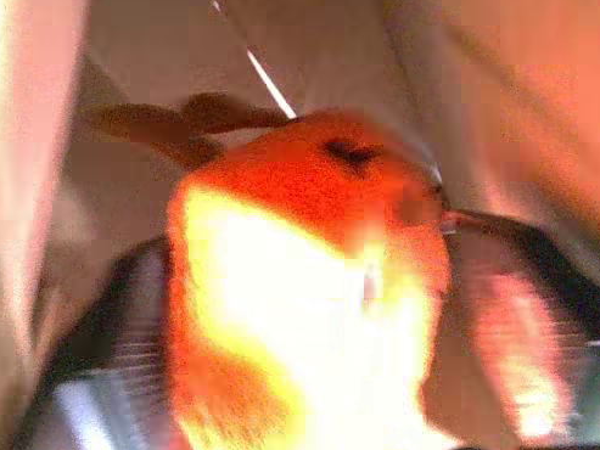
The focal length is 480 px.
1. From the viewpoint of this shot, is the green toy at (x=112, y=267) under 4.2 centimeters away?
I don't see the green toy anywhere in the frame.
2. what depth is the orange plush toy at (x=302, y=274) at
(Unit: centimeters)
7.9 centimeters
